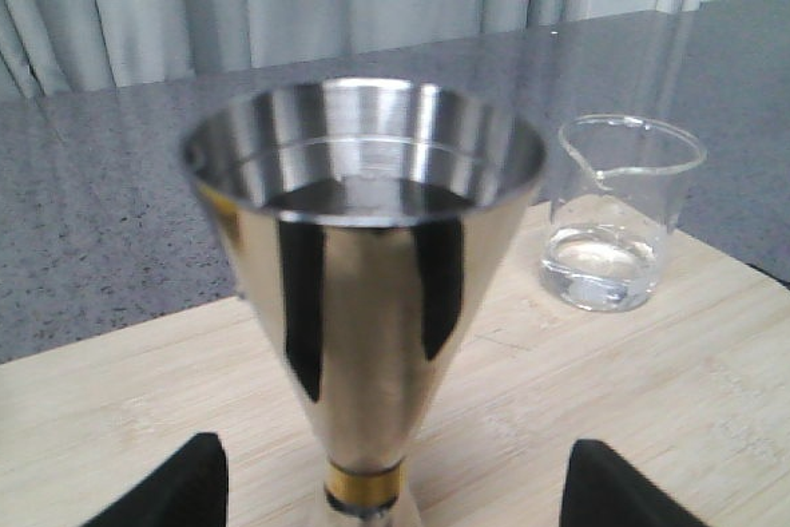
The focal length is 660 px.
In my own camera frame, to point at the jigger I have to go up.
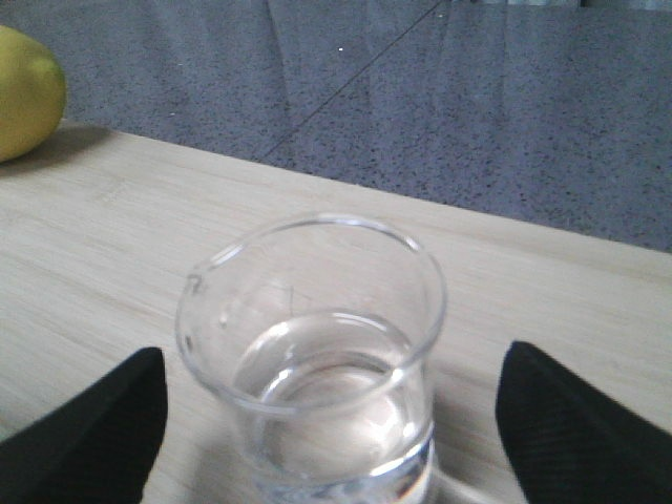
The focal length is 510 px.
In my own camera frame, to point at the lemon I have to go up.
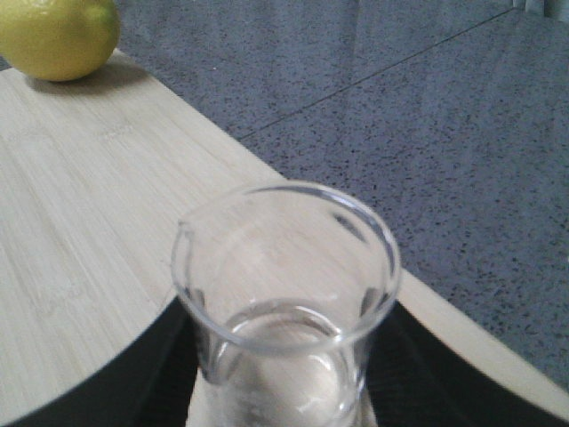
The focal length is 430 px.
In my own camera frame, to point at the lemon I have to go up.
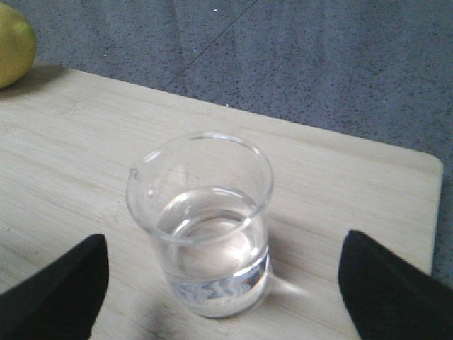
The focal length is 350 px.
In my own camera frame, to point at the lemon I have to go up.
